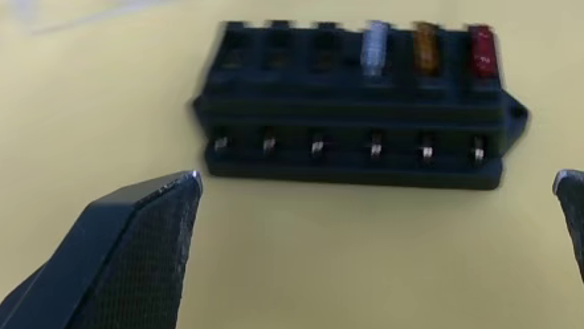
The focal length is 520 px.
The fuse box @ column 383, row 104 — real length? -> approximately 4.0 inches
Tell me the width of the fuse box @ column 383, row 104 in the real world. -> approximately 1.9 inches
Camera distance of the fuse box @ column 383, row 104? -> approximately 6.0 inches
how far is it the red fuse @ column 482, row 55 to the blue fuse @ column 374, row 48 -> approximately 1.3 inches
At what distance from the camera does the blue fuse @ column 374, row 48 appear? -> approximately 6.3 inches
